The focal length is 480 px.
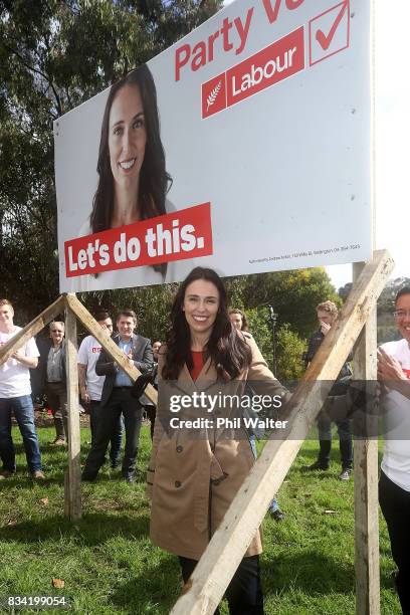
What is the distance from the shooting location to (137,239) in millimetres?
3518

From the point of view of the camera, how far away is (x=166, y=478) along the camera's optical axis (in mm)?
2182

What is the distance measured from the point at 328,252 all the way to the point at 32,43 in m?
13.6

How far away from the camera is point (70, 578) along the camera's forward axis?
3.30m

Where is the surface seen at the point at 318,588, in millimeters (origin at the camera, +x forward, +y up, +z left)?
(3156, -1838, -740)

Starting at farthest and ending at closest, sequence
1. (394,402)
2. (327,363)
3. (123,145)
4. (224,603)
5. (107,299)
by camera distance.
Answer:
(107,299)
(123,145)
(224,603)
(394,402)
(327,363)

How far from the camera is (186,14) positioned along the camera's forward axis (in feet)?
46.5

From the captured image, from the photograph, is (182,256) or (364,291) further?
(182,256)

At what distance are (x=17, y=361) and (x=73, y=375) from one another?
1.37 meters

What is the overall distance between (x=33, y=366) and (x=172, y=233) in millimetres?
3048

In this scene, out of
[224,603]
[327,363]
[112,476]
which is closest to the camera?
[327,363]

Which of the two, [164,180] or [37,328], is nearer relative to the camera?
[164,180]

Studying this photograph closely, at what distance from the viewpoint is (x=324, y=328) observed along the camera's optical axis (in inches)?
209

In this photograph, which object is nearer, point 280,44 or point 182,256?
point 280,44

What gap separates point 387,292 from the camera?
3748 millimetres

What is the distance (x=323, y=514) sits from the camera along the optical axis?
14.6ft

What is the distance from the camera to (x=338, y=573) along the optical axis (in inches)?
131

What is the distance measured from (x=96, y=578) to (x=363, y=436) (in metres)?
2.25

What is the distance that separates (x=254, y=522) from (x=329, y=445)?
15.4 ft

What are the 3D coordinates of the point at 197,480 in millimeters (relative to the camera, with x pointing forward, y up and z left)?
(2074, -745, 32)

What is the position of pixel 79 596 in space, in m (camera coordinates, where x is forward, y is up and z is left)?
(3.06, -1.83, 0.79)

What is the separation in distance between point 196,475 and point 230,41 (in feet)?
7.55

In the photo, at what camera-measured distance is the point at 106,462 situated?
245 inches
